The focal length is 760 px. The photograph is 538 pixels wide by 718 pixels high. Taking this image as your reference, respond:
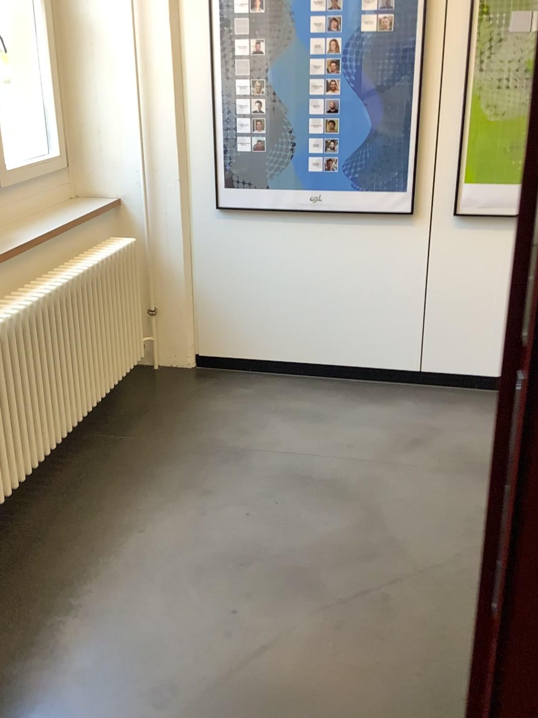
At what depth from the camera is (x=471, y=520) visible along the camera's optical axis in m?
2.71

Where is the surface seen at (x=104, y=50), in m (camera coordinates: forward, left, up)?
(3.40, 0.75, 1.40)

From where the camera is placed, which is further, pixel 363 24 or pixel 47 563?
pixel 363 24

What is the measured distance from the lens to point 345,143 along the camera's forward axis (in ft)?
11.0

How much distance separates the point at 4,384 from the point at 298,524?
1101 millimetres

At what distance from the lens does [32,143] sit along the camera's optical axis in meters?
3.28

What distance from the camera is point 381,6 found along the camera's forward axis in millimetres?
3109

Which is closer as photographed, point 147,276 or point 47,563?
point 47,563

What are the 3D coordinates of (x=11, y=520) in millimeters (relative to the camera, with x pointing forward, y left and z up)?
(2682, 898, -563)

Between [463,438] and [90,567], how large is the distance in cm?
165

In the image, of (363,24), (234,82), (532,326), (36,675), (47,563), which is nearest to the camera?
(532,326)

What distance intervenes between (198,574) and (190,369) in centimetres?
161

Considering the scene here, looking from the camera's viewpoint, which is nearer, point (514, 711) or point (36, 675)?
point (514, 711)

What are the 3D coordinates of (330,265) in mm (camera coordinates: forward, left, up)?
(3598, -293, 441)

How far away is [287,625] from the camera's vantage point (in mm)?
2218

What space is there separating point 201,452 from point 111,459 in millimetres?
361

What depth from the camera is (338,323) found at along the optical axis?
3.70 m

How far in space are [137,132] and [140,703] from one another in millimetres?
2495

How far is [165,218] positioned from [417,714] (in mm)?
2483

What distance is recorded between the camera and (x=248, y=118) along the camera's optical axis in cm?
340

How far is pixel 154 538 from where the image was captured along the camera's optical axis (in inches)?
102

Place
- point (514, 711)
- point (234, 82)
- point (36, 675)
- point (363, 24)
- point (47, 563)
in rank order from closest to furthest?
point (514, 711), point (36, 675), point (47, 563), point (363, 24), point (234, 82)

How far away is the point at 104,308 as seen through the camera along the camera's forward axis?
3.30m
